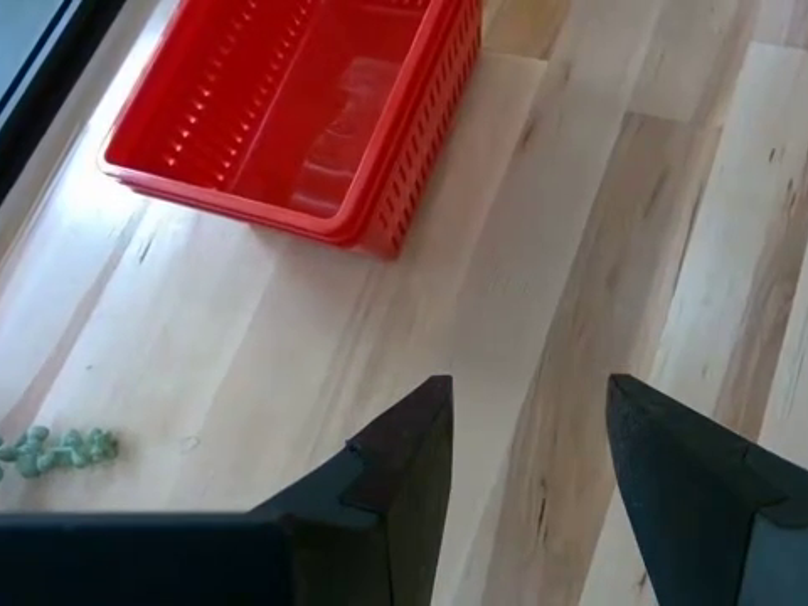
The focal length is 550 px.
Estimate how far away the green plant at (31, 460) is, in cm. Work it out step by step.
Physical span ≈ 2.1 cm
Opposite edges: (27, 431), (34, 476)
Apparent span = √((34 − 27)² + (476 − 431)²) = 46 px
Distance = focal length × physical span / apparent span = 550 × 2.1 / 46 = 25.1 cm
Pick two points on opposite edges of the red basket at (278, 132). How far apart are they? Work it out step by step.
Physical span ≈ 12.2 cm
Opposite edges: (155, 54), (444, 132)
Apparent span = √((444 − 155)² + (132 − 54)²) = 299 px
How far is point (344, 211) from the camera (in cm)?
18.1
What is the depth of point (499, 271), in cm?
24.4
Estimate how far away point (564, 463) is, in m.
0.22
